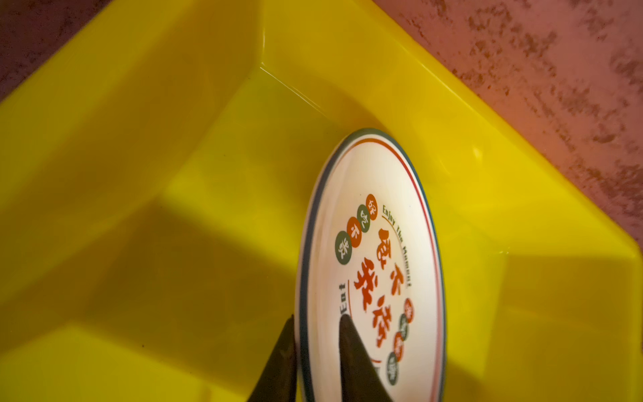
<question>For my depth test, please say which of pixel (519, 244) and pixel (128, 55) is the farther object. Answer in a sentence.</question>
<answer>Of pixel (519, 244) and pixel (128, 55), the one with the larger depth is pixel (519, 244).</answer>
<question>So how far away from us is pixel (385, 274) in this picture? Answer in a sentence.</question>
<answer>Pixel (385, 274) has a depth from the camera of 159 millimeters.</answer>
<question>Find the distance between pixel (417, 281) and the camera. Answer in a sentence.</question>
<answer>The estimated depth of pixel (417, 281) from the camera is 182 millimeters.</answer>
